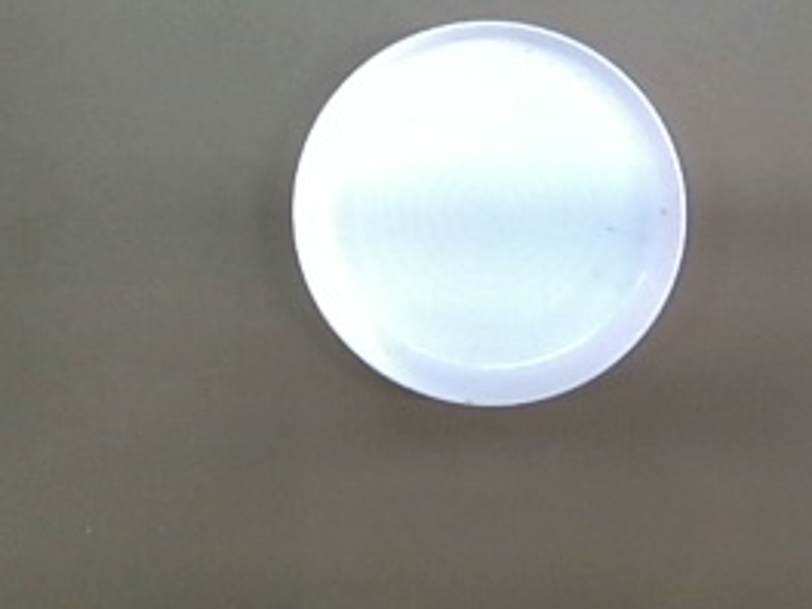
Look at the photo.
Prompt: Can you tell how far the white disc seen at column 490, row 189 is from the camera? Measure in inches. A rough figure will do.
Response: Somewhere near 23 inches.

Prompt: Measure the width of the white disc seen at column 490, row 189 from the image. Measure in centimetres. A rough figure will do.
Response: Maybe 19 centimetres.

